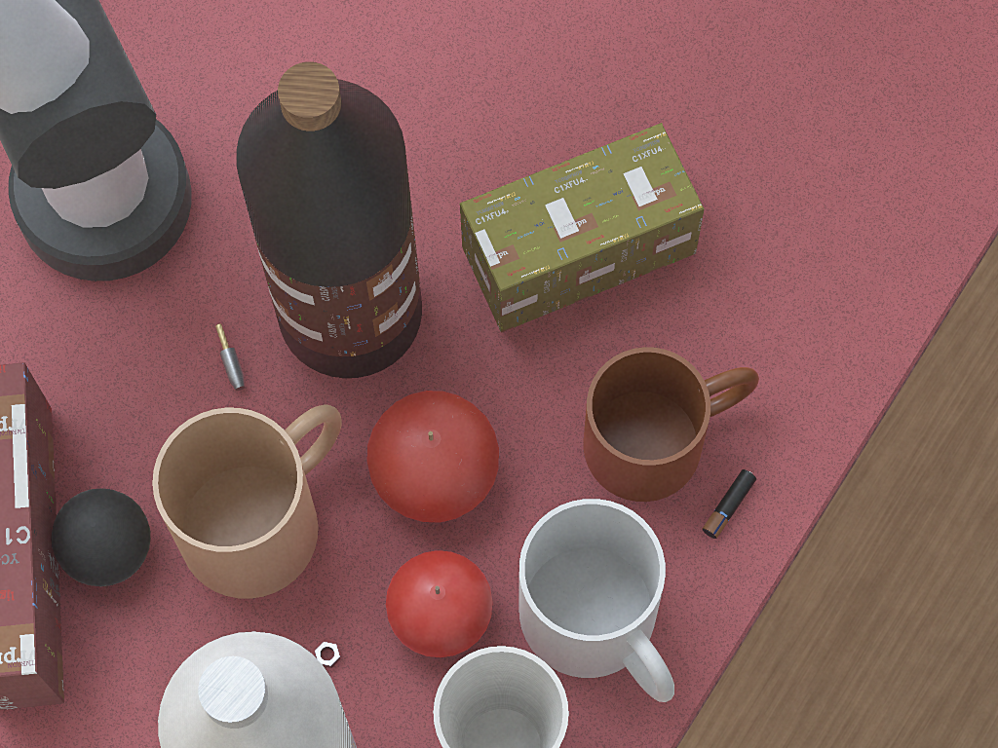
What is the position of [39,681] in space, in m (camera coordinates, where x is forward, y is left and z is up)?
(1.353, 0.253, -0.170)

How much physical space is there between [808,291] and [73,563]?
46.9 centimetres

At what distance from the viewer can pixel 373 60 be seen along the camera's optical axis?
5.070ft

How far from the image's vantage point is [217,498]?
145.0cm

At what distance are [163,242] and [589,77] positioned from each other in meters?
0.286

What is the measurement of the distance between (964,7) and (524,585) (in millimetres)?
498

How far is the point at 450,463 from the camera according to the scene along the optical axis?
138.9 centimetres

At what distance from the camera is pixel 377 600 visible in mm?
1434

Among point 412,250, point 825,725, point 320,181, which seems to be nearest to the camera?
point 320,181

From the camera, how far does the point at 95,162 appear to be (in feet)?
4.464

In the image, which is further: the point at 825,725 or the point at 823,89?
the point at 825,725

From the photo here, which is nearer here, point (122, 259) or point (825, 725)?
point (122, 259)

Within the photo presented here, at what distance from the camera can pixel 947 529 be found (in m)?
2.183

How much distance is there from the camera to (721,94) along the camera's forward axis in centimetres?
153.6

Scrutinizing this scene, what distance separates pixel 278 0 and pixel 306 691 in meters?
0.562

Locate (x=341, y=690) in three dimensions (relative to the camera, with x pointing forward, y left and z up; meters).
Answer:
(1.417, 0.091, -0.183)

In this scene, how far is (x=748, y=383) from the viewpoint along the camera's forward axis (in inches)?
55.73
